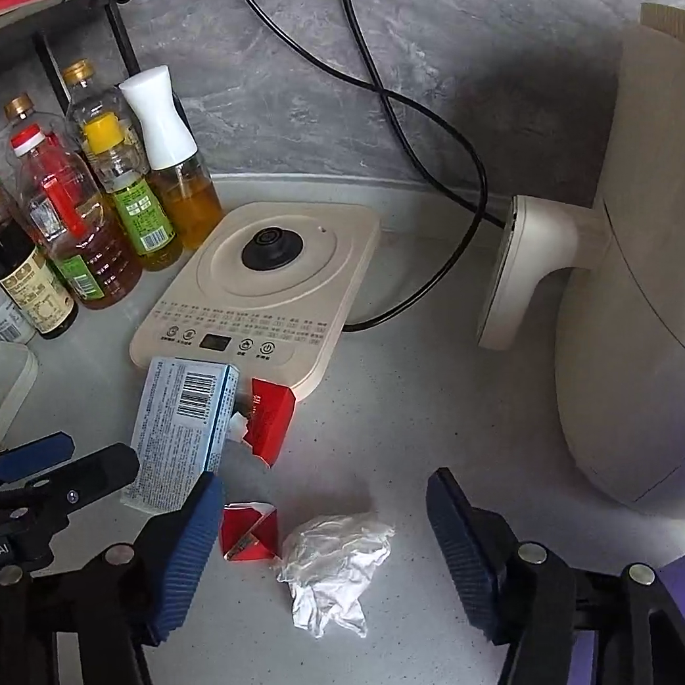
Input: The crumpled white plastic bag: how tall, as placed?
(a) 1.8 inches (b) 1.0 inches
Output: b
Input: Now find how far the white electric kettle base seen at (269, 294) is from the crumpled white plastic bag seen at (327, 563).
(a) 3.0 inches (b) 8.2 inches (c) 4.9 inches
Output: b
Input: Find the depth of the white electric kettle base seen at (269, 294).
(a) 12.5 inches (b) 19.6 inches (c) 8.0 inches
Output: a
